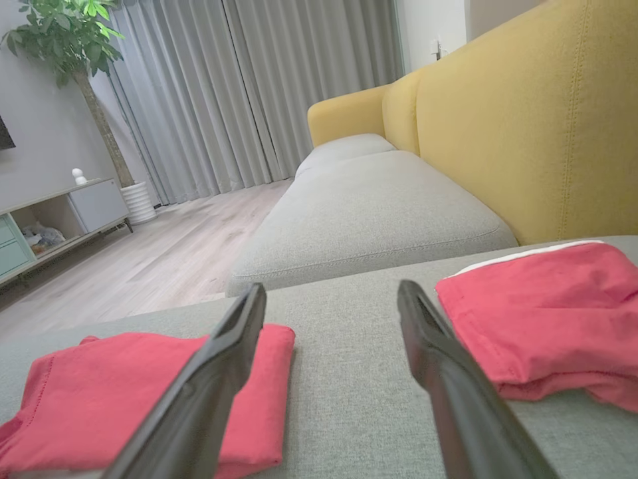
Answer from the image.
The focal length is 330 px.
How far from the point at (576, 64) is the point at (132, 37)?
1. 286 cm 2. 198 cm 3. 413 cm
3.
How far from the point at (522, 330) is the point at (403, 195)?
1. 100 cm 2. 174 cm 3. 58 cm
3.
How far from the point at (597, 33) is the point at (334, 86)?
1. 106 cm 2. 187 cm 3. 60 cm 4. 328 cm
4.
In terms of distance to the camera, which is greater: the point at (271, 36) or the point at (597, 33)?
1. the point at (597, 33) 2. the point at (271, 36)
2.
